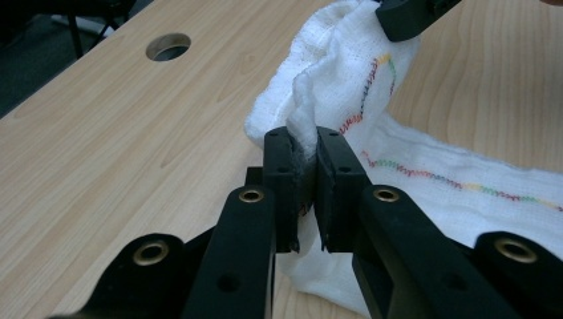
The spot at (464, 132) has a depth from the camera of 215 millimetres.
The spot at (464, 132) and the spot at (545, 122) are 59 millimetres apart.
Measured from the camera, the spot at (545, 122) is 213 millimetres away.
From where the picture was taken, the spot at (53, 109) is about 272 millimetres away.
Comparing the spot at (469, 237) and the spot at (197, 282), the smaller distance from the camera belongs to the spot at (197, 282).
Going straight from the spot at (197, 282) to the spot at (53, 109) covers 308 millimetres.
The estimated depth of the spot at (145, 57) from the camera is 304 millimetres.
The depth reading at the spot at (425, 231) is 61 millimetres.
